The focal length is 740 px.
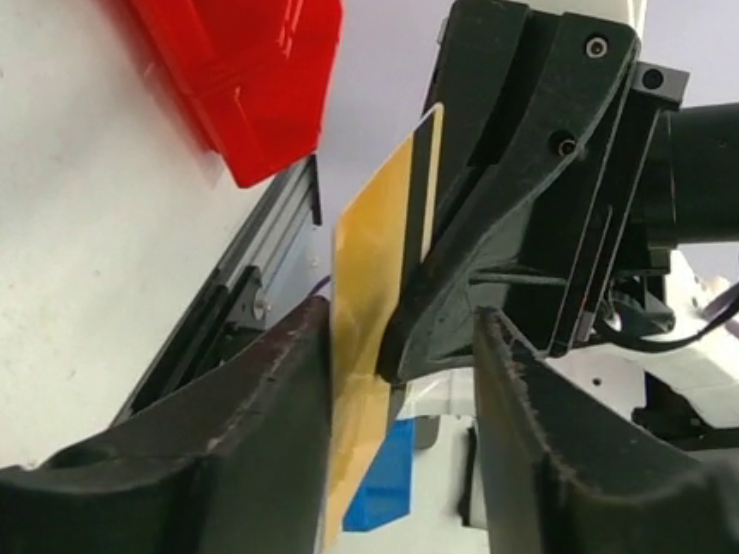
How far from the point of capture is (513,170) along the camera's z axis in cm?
19.3

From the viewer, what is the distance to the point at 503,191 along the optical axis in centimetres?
18.9

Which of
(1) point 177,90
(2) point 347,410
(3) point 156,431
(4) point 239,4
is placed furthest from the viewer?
(1) point 177,90

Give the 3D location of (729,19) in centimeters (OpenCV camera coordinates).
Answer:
(34.2, -24.4, 66.4)

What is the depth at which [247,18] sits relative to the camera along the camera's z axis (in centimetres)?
47.2

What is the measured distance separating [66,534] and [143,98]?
1.489 feet

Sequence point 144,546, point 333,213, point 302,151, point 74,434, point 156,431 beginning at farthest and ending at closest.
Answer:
point 333,213 > point 302,151 > point 74,434 > point 156,431 > point 144,546

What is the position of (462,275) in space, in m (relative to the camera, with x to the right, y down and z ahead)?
(0.022, -0.001, 0.176)

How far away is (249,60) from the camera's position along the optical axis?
46.3 cm

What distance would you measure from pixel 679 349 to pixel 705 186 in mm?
163

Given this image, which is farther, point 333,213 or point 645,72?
point 333,213

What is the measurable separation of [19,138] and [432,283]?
0.27 meters

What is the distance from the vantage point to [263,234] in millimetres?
717

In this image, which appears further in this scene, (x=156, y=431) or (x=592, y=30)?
(x=592, y=30)

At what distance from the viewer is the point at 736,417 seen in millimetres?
480

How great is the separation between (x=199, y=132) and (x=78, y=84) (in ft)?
0.53

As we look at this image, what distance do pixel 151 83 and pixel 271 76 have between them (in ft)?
0.49

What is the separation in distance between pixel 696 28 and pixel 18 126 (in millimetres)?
600

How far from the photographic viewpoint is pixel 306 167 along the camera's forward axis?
844 millimetres

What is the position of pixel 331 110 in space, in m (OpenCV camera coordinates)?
(-0.040, -0.183, 0.810)

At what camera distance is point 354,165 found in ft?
2.78

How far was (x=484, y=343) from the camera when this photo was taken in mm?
126
